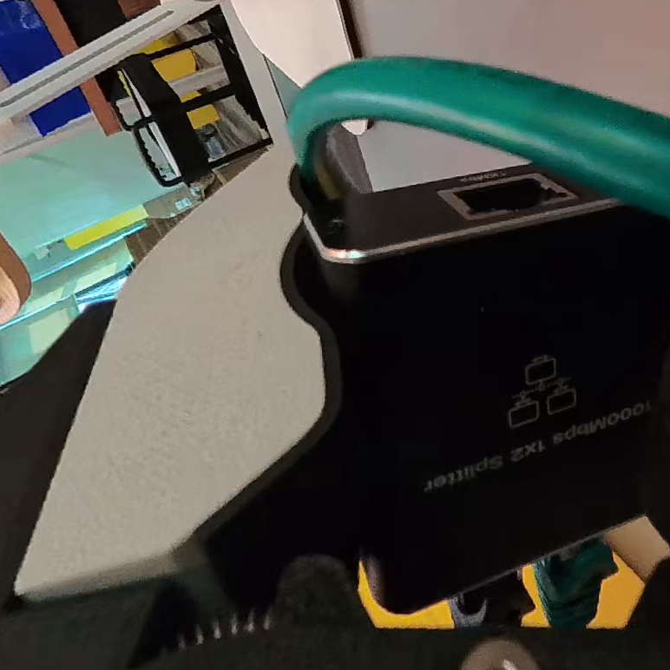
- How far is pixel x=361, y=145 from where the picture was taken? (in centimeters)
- 33.4 centimeters
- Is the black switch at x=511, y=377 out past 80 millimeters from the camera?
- yes
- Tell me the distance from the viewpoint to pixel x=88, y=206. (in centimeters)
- 479.7 centimeters
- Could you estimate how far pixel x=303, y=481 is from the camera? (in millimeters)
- 75 millimeters
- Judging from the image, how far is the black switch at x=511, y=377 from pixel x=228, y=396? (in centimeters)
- 3.8 centimeters
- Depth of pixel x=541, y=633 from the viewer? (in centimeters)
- 5.5 centimeters
